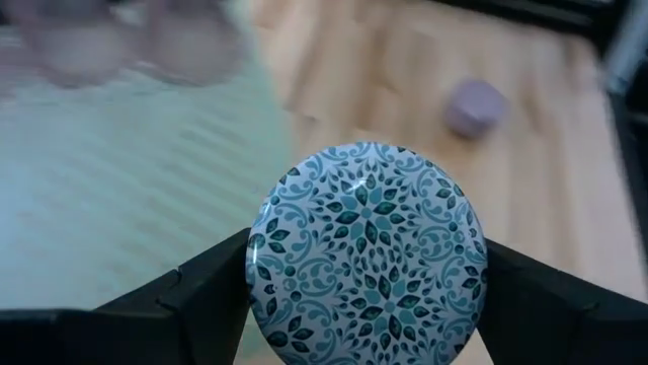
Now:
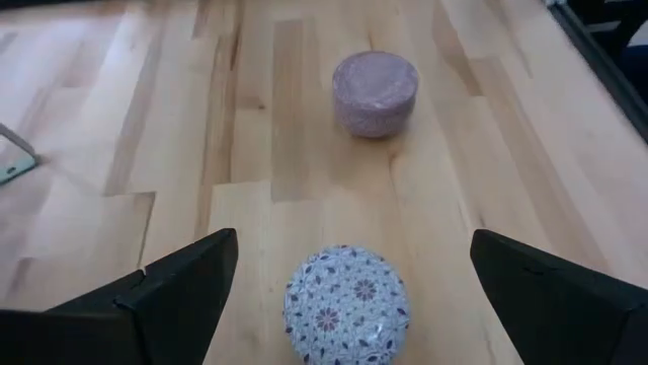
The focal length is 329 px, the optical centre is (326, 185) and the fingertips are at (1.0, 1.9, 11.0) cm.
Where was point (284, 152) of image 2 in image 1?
[403, 124]
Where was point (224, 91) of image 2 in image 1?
[368, 68]
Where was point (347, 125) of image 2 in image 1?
[448, 121]
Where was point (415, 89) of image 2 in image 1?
[498, 114]
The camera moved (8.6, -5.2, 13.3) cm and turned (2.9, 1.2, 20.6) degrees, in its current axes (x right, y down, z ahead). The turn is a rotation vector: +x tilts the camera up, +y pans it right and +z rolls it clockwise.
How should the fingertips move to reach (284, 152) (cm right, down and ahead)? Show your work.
In image 1: (403, 124)
Lens distortion: small
Corrected for the turn = (403, 124) rotated by (-2.9, -1.2, -20.6) degrees = (372, 119)
Parallax in x = 372 − 284 = 88 px
Pixels from centre = 372 − 326 = 46 px
Depth = (focal length × move right − pixels from centre × move ahead) ÷ parallax = (329 × 8.6 − 46 × 13.3) ÷ 88 = (2829.4 − 611.8) ÷ 88 = 2217.6 ÷ 88 = 25.2 cm
Right of the camera = (x − centre x) × depth ÷ focal length = (284 − 326) × 25.2 ÷ 329 = -3.2 cm
Down from the camera = (y − centre y) × depth ÷ focal length = (152 − 185) × 25.2 ÷ 329 = -2.5 cm
Offset = (right, down, depth) − fingertips = (-3.2, -2.5, 25.2) − (1.0, 1.9, 11.0) = (-4.2, -4.4, 14.2) cm
Would closing now pinch that exact spot? no
